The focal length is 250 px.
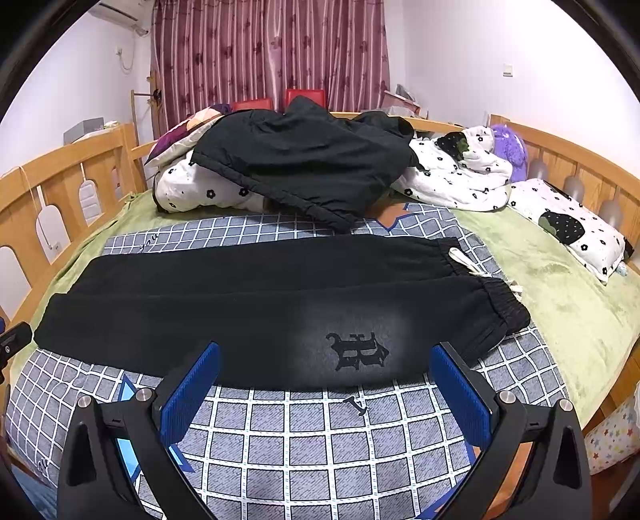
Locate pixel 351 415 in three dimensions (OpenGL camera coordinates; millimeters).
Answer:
(28, -152, -232)

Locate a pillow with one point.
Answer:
(568,223)

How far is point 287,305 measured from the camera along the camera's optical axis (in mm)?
337

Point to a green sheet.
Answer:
(560, 287)

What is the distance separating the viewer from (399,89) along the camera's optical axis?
175.7 centimetres

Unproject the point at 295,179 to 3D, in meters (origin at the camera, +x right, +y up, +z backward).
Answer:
(-0.064, 0.209, -0.524)

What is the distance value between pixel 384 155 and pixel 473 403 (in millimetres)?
577

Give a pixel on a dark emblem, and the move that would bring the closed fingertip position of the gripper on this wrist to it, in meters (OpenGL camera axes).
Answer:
[357, 350], offset (0.037, -0.054, -0.150)

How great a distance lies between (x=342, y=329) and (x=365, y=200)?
334 mm

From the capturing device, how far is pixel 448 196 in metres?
0.690

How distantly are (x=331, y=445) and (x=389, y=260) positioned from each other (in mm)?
334

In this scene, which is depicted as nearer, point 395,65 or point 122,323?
point 122,323

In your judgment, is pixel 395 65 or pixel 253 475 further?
pixel 395 65

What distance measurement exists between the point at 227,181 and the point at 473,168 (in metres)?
0.943

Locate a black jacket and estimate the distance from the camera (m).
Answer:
(304, 160), 0.514 m

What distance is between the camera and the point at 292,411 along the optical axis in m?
0.236

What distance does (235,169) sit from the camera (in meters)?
0.522

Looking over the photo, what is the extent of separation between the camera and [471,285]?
342 mm

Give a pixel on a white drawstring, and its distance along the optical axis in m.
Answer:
(466,262), 0.398 m

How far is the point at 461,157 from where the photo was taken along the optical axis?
0.858 meters

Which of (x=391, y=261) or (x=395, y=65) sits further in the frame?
(x=395, y=65)

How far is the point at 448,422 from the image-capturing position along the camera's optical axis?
21.2cm
